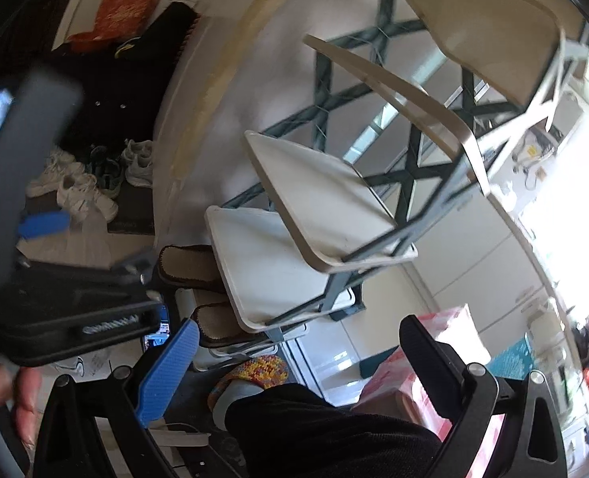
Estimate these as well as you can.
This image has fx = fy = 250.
Prompt: Which is nearer in depth, pixel (x=439, y=335) or pixel (x=423, y=317)? Return JSON.
Response: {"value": "pixel (x=439, y=335)"}

Prompt: Distance of pixel (x=439, y=335) relative to pixel (x=423, y=317) in mm? Return JSON.
Response: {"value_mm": 207}

Prompt: Estimate the camera's range to pixel (x=149, y=78). (Unit: mm) Return JSON.
Response: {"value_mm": 625}

Prompt: Depth check: is pixel (x=300, y=66) in front of pixel (x=321, y=375) from the camera's point of view? Return JSON.
Response: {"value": true}

Prompt: Range to pixel (x=140, y=232) in mm? Return JSON.
Response: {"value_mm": 660}

